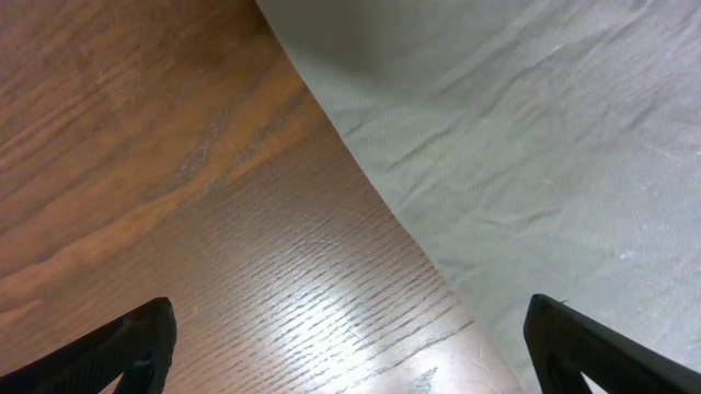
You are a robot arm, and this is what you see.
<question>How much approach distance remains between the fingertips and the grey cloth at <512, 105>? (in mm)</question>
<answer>123 mm</answer>
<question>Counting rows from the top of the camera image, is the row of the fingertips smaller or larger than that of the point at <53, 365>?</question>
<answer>smaller</answer>
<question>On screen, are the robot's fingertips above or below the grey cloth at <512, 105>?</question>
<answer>below</answer>
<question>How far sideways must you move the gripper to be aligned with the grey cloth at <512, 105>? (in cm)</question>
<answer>right: 8.8 cm</answer>
